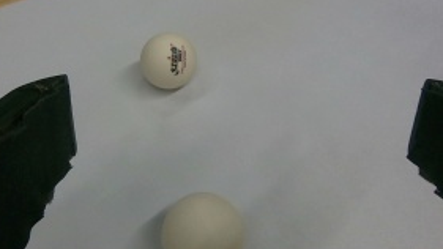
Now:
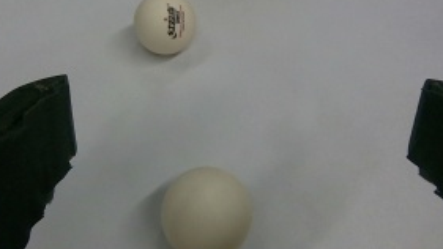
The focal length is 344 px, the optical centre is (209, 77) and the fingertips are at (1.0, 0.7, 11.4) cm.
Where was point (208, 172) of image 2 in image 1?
[205, 196]
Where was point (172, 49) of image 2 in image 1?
[175, 84]
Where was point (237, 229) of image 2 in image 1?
[230, 248]
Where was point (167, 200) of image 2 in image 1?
[167, 223]
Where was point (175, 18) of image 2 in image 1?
[178, 56]
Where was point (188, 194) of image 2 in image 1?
[186, 216]
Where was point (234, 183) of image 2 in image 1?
[228, 206]
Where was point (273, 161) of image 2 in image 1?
[267, 187]
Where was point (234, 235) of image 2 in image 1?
out of view
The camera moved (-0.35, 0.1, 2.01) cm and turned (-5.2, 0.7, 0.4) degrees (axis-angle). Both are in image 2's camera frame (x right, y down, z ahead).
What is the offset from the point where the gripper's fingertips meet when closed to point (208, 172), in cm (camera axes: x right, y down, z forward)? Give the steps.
Same point in image 1: (205, 196)
Lens distortion: small, but the shift is too small to rely on once the turn is undone
Depth by eye ≈ 14.9 cm
Right of the camera = (x − centre x) × depth ÷ focal length = (208 − 209) × 14.9 ÷ 344 = 0.0 cm
Down from the camera = (y − centre y) × depth ÷ focal length = (172 − 77) × 14.9 ÷ 344 = 4.1 cm
From the fingertips = (right, down, depth) − fingertips = (0.0, 4.1, 14.9) − (1.0, 0.7, 11.4) = (-1.0, 3.4, 3.5) cm
Would the fingertips close on that exact spot? no
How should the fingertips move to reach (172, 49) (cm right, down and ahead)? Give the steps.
Same point in image 1: (175, 84)
Lens distortion: small
With the camera's turn undone = (175, 84) rotated by (5.2, -0.7, -0.4) degrees = (171, 53)
Shift in y = 53 − 49 = 4 px, too small to triangulate
Depth by eye ≈ 21.7 cm
Right of the camera = (x − centre x) × depth ÷ focal length = (172 − 209) × 21.7 ÷ 344 = -2.3 cm
Down from the camera = (y − centre y) × depth ÷ focal length = (49 − 77) × 21.7 ÷ 344 = -1.8 cm
From the fingertips = (right, down, depth) − fingertips = (-2.3, -1.8, 21.7) − (1.0, 0.7, 11.4) = (-3.3, -2.5, 10.3) cm
Would the fingertips close on that exact spot? no
